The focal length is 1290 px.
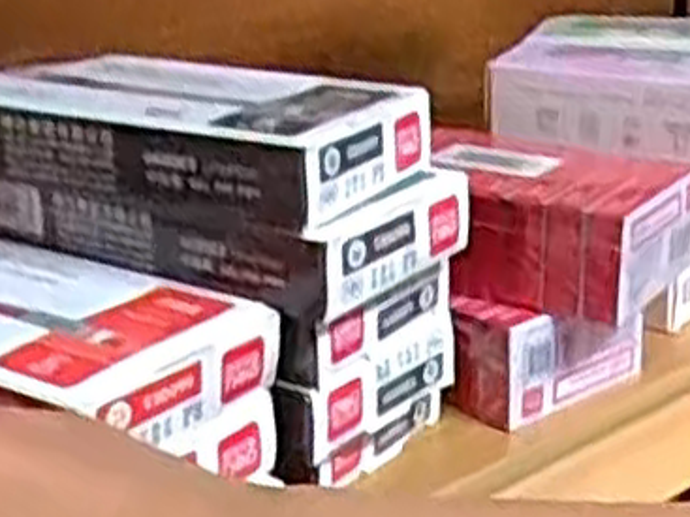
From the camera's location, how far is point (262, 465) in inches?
13.93

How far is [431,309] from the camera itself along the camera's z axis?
394 mm

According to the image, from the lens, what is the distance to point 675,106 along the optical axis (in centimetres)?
46.9

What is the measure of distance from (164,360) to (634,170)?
0.228 metres

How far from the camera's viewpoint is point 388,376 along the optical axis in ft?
1.248

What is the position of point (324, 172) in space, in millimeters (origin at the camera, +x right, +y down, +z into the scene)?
(-5, -22, 335)

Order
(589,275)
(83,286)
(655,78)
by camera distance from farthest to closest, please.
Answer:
(655,78) > (589,275) > (83,286)

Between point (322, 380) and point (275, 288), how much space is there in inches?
1.20

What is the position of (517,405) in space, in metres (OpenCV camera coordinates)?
(0.057, 0.048, 0.423)

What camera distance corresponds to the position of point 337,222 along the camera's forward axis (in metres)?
0.340

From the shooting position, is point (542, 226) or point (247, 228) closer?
point (247, 228)

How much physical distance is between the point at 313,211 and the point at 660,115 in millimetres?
193

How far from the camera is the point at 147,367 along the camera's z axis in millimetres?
318

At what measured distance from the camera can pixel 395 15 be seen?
1176 millimetres

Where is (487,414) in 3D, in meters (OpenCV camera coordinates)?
(0.048, 0.053, 0.433)

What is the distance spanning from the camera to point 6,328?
33.9 centimetres

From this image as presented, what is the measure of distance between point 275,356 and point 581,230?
0.112 metres

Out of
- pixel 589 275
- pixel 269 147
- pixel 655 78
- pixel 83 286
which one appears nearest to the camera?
pixel 269 147

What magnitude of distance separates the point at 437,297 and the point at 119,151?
105mm

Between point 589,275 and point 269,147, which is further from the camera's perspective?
point 589,275

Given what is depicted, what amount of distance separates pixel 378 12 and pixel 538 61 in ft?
2.286

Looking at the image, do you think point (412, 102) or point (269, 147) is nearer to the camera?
point (269, 147)

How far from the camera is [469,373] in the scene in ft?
1.408
